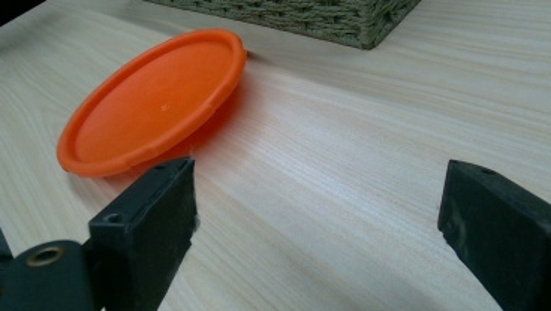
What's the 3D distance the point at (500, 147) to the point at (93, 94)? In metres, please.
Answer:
0.296 metres
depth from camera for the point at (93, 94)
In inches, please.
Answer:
11.0 inches
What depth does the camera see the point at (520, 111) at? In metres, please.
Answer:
0.161 metres
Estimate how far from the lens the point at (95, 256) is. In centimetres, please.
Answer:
6.4 centimetres
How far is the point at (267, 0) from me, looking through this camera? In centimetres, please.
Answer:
26.3 centimetres
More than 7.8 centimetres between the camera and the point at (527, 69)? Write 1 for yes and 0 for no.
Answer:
1
